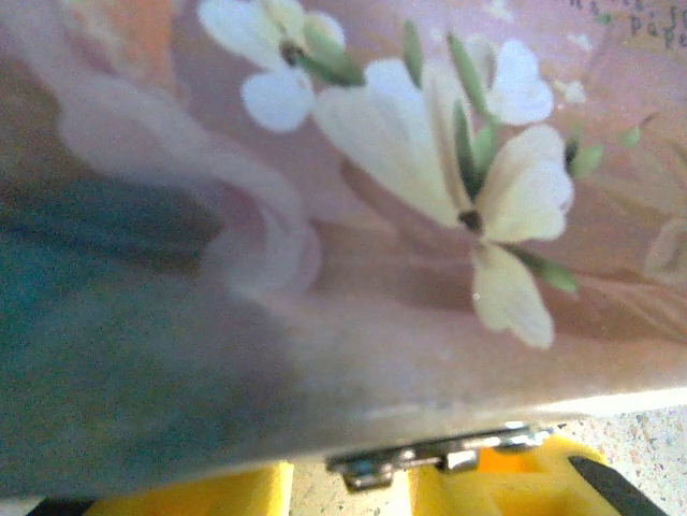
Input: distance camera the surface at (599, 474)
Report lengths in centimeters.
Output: The surface at (599, 474) sits about 5.8 cm away.
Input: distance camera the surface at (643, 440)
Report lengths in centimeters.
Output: The surface at (643, 440) sits about 15.4 cm away.
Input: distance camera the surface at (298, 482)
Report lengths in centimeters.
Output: The surface at (298, 482) sits about 10.3 cm away.
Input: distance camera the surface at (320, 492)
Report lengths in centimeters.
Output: The surface at (320, 492) sits about 10.5 cm away.
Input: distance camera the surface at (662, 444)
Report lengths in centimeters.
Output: The surface at (662, 444) sits about 15.8 cm away.
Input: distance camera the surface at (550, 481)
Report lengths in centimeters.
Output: The surface at (550, 481) sits about 5.6 cm away.
